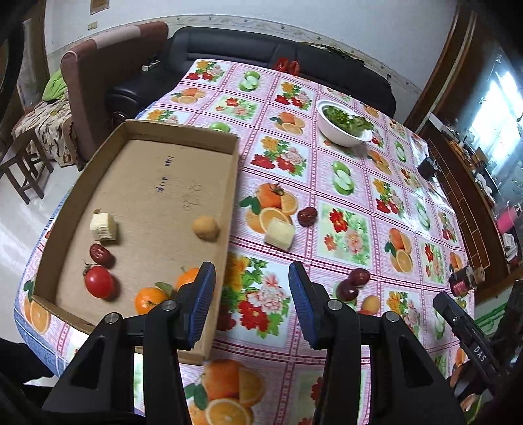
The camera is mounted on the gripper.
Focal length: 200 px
Now determine: the tomato at (98,280) or the cardboard tray at (157,176), which is farther from the camera?
=> the cardboard tray
How far away from the viewer does the small yellow fruit at (206,228) sit?
=> approx. 8.6 inches
the small yellow fruit at (206,228), width
=> approx. 1.2 inches
Any idea how far the cardboard tray at (157,176) is from the tomato at (98,280)?
=> approx. 6.6 inches
